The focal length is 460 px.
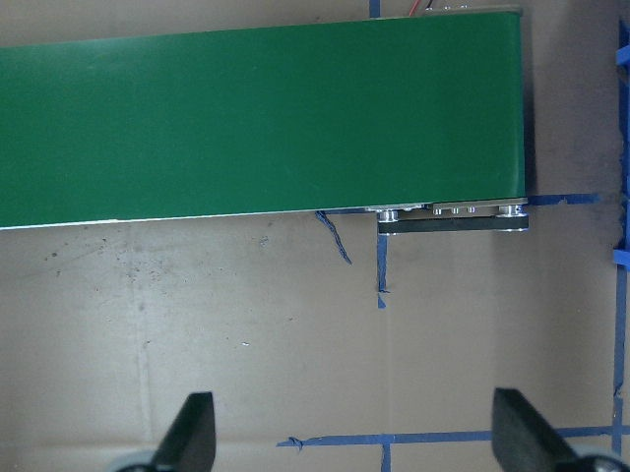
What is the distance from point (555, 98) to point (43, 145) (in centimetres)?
46.8

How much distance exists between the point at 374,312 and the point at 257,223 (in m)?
0.148

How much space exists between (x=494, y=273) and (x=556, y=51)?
0.222 meters

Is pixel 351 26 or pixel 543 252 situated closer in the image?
pixel 351 26

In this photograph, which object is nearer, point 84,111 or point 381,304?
point 84,111

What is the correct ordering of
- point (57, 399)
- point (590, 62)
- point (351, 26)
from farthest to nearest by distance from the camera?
point (57, 399), point (590, 62), point (351, 26)

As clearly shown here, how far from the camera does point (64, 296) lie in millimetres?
468

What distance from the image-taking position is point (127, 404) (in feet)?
1.569

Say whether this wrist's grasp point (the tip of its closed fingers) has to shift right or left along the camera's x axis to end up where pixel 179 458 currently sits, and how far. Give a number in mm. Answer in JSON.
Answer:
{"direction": "left", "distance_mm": 45}

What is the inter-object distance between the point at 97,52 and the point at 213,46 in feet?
0.315

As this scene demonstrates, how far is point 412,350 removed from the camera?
467mm

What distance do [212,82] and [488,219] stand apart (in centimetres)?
25.6

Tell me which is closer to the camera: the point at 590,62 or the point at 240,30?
the point at 240,30

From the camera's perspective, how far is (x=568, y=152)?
44.6 centimetres

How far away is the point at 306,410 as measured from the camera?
47.5cm

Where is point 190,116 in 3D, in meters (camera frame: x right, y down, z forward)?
(-0.105, -0.099, 0.380)

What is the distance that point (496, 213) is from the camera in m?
0.392

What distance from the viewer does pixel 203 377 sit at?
0.474m

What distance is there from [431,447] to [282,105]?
373mm

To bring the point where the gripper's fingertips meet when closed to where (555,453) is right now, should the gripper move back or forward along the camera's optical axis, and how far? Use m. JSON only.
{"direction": "back", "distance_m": 0.051}

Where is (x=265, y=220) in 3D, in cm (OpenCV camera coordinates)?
(-5.2, -1.5, 45.7)

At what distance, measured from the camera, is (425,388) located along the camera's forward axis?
47.1 cm

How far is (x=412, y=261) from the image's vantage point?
45.9 centimetres

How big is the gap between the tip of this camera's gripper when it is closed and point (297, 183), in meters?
0.246

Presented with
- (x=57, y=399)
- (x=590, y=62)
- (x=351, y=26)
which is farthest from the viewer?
(x=57, y=399)

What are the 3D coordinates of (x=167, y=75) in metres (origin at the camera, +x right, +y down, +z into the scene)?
(-0.123, -0.133, 0.378)

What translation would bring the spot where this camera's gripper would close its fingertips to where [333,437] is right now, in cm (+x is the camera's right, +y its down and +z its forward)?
(0.5, 15.2, 31.7)
